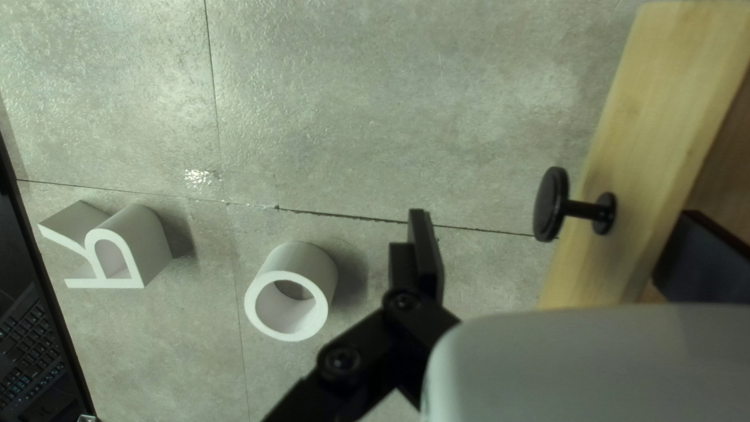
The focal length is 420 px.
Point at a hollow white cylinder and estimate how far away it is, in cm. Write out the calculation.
Location: (290, 318)
Edges: (269, 335), (318, 247)
Span in the image = sqrt((318 - 269)**2 + (335 - 247)**2) = 101 px
Real span ~ 7.6 cm
Distance from the camera = focal length * real span / span in the image = 420 * 7.6 / 101 = 31.6 cm
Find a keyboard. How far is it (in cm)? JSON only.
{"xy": [32, 367], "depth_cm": 68.0}
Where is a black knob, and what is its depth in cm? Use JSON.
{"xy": [553, 205], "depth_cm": 15.9}
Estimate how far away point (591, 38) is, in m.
0.242
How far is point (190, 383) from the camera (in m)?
0.412
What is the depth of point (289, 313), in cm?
33.7
